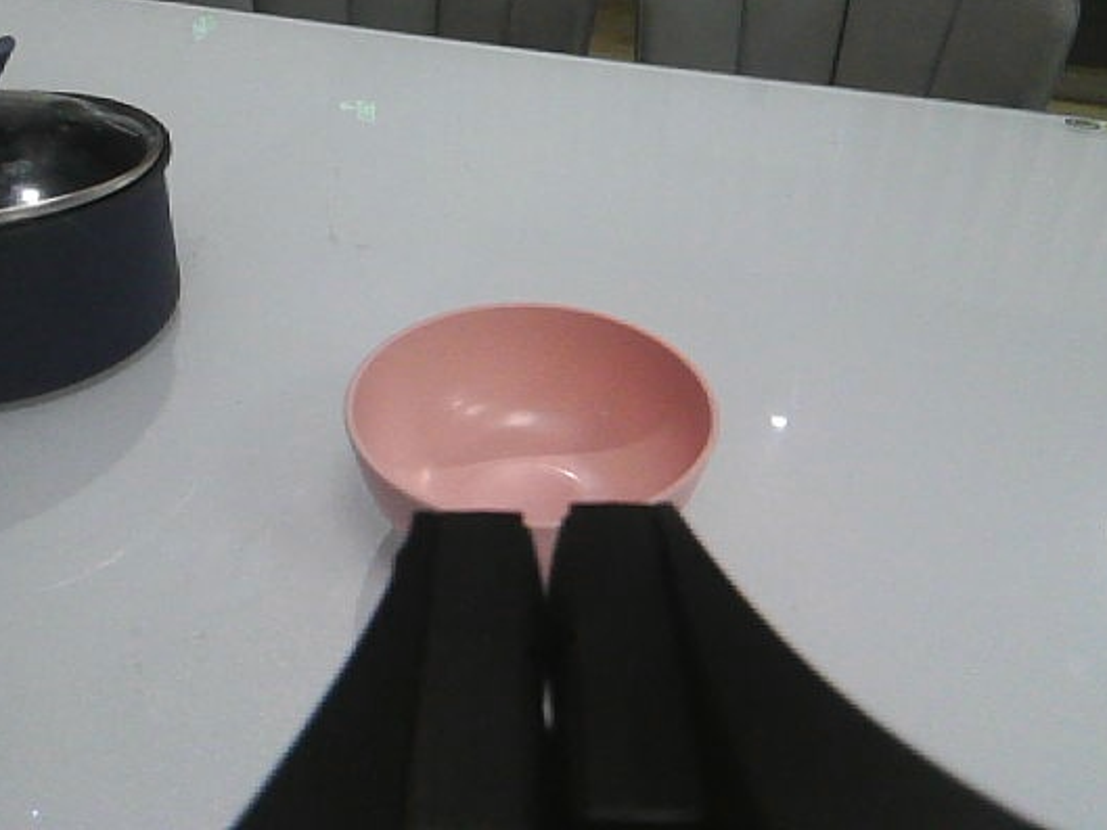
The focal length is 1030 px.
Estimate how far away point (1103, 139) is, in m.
0.803
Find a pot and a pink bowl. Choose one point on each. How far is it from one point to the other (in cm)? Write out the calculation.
Pot: at (17, 266), depth ~ 42.2 cm
Pink bowl: at (534, 410), depth ~ 44.1 cm
Gap in the image plane ~ 21.9 cm
Depth gap = 44.1 - 42.2 = 1.9 cm
Straight-line distance = sqrt(gap in the image plane**2 + depth gap**2) = sqrt(21.9**2 + 1.9**2) = 22.0 cm
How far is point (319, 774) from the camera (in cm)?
7.2
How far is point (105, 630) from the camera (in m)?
0.352
